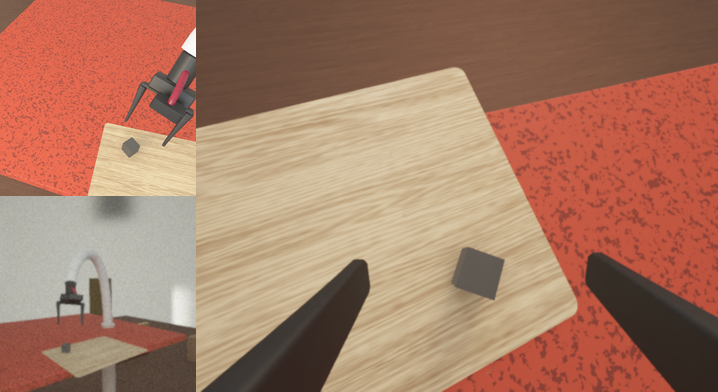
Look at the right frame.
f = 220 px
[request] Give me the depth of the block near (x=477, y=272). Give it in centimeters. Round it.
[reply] 17 centimeters.
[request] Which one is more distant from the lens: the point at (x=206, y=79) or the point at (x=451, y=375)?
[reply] The point at (x=206, y=79).
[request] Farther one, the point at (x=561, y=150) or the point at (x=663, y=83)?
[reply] The point at (x=663, y=83).
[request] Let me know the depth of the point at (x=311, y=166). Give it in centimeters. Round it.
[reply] 21 centimeters.
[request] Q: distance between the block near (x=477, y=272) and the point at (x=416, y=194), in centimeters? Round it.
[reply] 9 centimeters.
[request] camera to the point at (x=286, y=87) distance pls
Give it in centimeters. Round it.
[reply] 119 centimeters.
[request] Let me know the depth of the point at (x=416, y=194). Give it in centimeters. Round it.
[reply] 22 centimeters.
